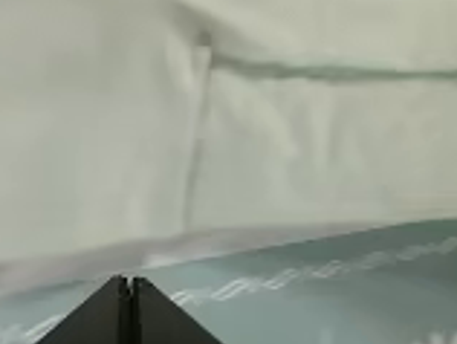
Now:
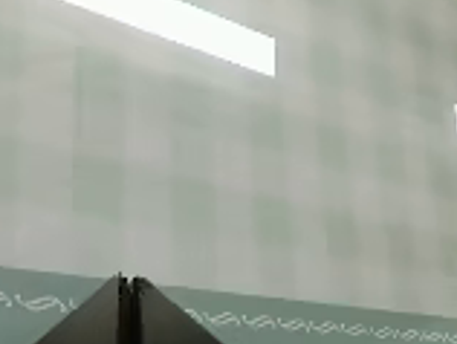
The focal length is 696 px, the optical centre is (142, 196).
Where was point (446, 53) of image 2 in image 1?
out of view
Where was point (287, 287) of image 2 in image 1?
[361, 220]
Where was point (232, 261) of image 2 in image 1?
[289, 206]
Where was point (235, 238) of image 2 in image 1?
[290, 175]
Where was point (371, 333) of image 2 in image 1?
out of view
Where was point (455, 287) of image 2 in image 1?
out of view
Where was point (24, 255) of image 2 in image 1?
[21, 274]
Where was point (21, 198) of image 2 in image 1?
[4, 199]
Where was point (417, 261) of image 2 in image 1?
out of view
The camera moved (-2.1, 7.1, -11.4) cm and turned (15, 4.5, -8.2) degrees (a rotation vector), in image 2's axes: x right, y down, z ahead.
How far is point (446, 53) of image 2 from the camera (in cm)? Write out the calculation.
In image 1: out of view, so can't triangulate
Depth ≈ 74.5 cm
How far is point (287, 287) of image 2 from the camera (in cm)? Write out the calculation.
In image 1: (361, 220)
Lens distortion: small
Corrected for the turn = (361, 220) rotated by (-15, -4.5, 8.2) degrees = (292, 434)
Disparity in y = 434 − 287 = 147 px
Pixels from centre = 434 − 196 = 238 px
Depth = (focal length × move down − pixels from centre × move ahead) / disparity = (696 × 7.1 − 238 × (-11.4)) / 147 = (4941.6 − (-2713.2)) / 147 = 7654.8 / 147 = 52.1 cm
